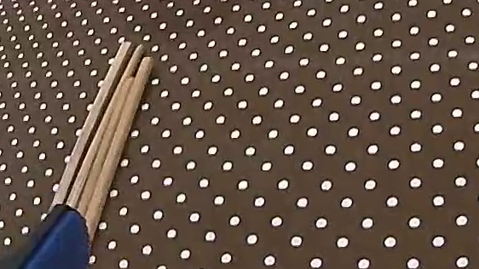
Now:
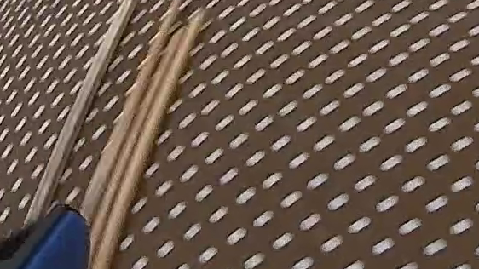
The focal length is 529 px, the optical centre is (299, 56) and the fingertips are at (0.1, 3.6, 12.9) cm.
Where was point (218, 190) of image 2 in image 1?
[186, 230]
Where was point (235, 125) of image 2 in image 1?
[201, 167]
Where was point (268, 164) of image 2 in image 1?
[234, 203]
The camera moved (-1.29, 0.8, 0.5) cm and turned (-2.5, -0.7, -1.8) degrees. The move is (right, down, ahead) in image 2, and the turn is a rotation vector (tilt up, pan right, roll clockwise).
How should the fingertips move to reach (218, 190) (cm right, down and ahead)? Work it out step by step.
In image 1: (186, 230)
Lens distortion: too large to triangulate
Estimated depth ~ 19.1 cm
Right of the camera ~ -3.0 cm
Down from the camera ~ 5.0 cm
From the fingertips = (right, down, depth) - fingertips = (-3.0, 5.0, 19.1) - (0.1, 3.6, 12.9) = (-3.1, 1.4, 6.2) cm
Is that point where the fingertips would close? no
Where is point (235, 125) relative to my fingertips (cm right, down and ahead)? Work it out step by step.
In image 1: (201, 167)
Lens distortion: small
With the camera's turn undone = (201, 167) rotated by (2.5, 0.7, 1.8) degrees = (205, 140)
Parallax in x = 205 - 235 = -30 px
Pixels from centre = 205 - 299 = -94 px
Depth = (focal length * move right - pixels from centre * move ahead) / parallax = (529 * (-1.29) - (-94) * 0.5) / (-30) = (-682.41 - (-47)) / (-30) = -635.41 / (-30) = 21.2 cm
Right of the camera = (x - centre x) * depth / focal length = (235 - 299) * 21.2 / 529 = -2.6 cm
Down from the camera = (y - centre y) * depth / focal length = (125 - 56) * 21.2 / 529 = 2.8 cm
From the fingertips = (right, down, depth) - fingertips = (-2.6, 2.8, 21.2) - (0.1, 3.6, 12.9) = (-2.7, -0.8, 8.3) cm
Is that point where the fingertips would close? no
